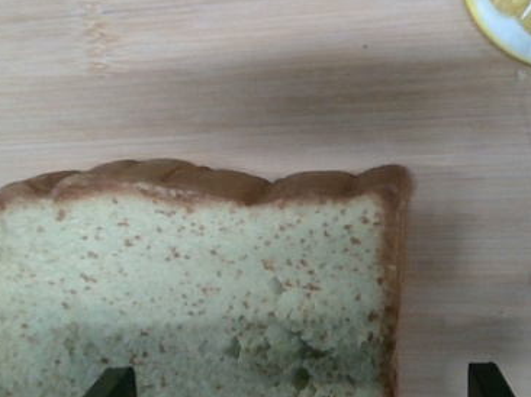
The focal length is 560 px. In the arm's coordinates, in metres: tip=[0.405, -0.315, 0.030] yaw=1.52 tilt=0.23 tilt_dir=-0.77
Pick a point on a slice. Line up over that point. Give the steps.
Slice: pixel (245, 290)
Going straight down, the gripper lands at: (308, 359)
Gap right in the picture ≈ -0.018 m
Gap up in the picture ≈ 0.022 m
Picture right, in the arm's axes = (cos(yaw), sin(yaw)) = (cos(1.52), sin(1.52)) = (0.051, 0.999)
Picture up, in the arm's axes = (-sin(yaw), cos(yaw)) = (-0.999, 0.051)
Move = gap right × picture right + gap up × picture up = -0.018 × (0.051, 0.999) + 0.022 × (-0.999, 0.051) = (-0.023, -0.017) m
New position = tip + move = (0.405, -0.315) + (-0.023, -0.017) = (0.382, -0.332) m
Distance to move = √((-0.023)² + (-0.017)²) = 0.029 m
Lined up to begin with (within 0.02 m)? 0.029 ≥ 0.02, so no
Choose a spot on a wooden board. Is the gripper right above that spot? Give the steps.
Wooden board: pixel (258, 15)
Going straight down, the gripper lands at: (308, 359)
Gap right in the picture ≈ -0.015 m
Gap up in the picture ≈ 0.100 m
Picture right, in the arm's axes = (cos(yaw), sin(yaw)) = (cos(1.52), sin(1.52)) = (0.051, 0.999)
Picture up, in the arm's axes = (-sin(yaw), cos(yaw)) = (-0.999, 0.051)
Move = gap right × picture right + gap up × picture up = -0.015 × (0.051, 0.999) + 0.100 × (-0.999, 0.051) = (-0.101, -0.010) m
New position = tip + move = (0.405, -0.315) + (-0.101, -0.010) = (0.304, -0.325) m
Distance to move = √((-0.101)² + (-0.010)²) = 0.101 m
Lined up (within 0.02 m)? 0.101 ≥ 0.02, so no
